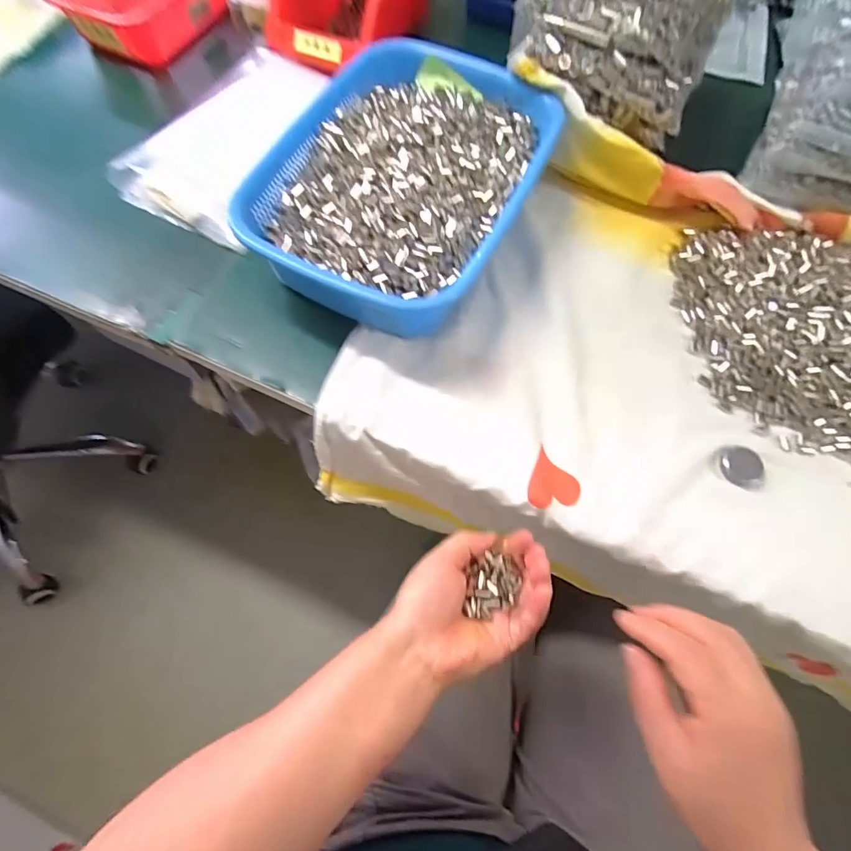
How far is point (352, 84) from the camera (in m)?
0.391
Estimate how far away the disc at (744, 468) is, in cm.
36.9
